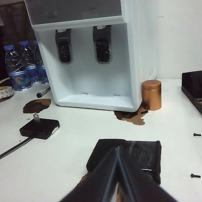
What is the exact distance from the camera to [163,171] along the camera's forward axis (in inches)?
11.69

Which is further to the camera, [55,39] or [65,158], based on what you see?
[55,39]

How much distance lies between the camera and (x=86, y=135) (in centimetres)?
41.2

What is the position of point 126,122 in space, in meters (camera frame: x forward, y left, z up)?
(0.434, -0.058, -0.049)

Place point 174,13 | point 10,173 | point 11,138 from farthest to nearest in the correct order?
point 174,13 > point 11,138 > point 10,173

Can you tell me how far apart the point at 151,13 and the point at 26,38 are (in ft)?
5.350

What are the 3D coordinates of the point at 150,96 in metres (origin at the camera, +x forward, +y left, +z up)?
(0.451, -0.119, 0.012)

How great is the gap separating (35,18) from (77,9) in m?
0.112

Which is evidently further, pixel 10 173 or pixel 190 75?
pixel 190 75

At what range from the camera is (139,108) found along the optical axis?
47.9cm

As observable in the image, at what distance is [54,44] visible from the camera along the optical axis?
19.58 inches

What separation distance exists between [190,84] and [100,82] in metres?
0.233

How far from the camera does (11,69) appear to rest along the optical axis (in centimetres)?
70.9

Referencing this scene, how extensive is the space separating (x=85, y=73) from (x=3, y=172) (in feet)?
0.947

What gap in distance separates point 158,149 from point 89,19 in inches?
11.01

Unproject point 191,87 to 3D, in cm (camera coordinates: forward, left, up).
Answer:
(47.8, -23.1, 3.5)

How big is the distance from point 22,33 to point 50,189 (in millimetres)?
1854

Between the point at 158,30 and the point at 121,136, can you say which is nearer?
the point at 121,136

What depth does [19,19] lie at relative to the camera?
1.804 metres

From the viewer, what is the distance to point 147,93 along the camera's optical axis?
1.482 ft

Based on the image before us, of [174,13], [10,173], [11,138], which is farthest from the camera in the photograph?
[174,13]

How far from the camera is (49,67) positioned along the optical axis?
1.676ft

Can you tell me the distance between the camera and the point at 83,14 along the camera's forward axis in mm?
390
